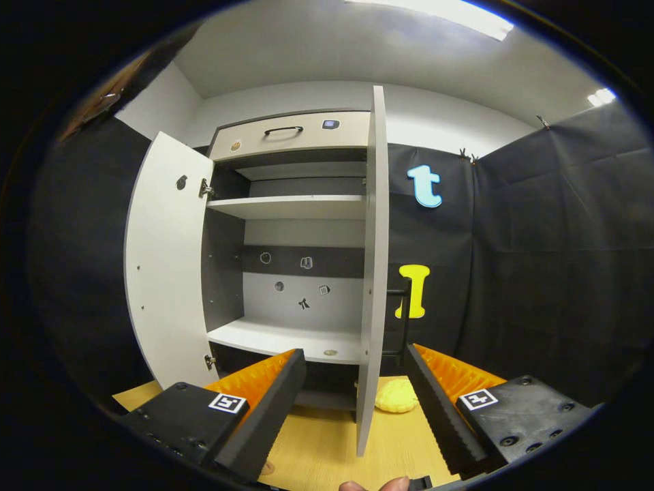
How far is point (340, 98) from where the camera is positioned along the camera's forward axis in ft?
5.045

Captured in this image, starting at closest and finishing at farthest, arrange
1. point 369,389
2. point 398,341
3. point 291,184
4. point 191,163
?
point 369,389 < point 191,163 < point 291,184 < point 398,341

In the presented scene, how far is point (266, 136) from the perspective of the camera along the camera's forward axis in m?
0.551

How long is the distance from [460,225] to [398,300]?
0.576m

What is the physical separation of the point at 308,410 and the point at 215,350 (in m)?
0.390

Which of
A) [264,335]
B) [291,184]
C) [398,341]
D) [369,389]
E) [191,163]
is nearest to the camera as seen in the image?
[369,389]

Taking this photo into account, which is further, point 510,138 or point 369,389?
point 510,138

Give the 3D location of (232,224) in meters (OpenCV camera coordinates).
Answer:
(-0.349, -0.090, 0.750)

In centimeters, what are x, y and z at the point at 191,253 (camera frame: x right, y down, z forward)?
(-37.5, 2.1, 51.7)

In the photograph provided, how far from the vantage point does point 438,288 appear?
101.0 centimetres

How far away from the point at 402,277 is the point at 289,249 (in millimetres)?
583

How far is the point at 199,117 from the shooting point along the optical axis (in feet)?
5.166

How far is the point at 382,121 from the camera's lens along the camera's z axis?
9.75 inches

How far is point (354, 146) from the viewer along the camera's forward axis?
51.2 centimetres

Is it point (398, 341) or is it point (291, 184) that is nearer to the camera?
point (291, 184)

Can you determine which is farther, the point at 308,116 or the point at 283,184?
the point at 283,184

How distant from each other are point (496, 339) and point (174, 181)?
1396 mm

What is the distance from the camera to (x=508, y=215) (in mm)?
777

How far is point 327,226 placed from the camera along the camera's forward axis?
2.650 feet

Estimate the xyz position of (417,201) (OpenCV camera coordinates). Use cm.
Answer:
(47.6, -26.8, 106.1)

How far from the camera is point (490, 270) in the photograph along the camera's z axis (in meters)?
0.860

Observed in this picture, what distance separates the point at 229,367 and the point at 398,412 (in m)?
0.637

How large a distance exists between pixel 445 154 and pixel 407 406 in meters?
1.471
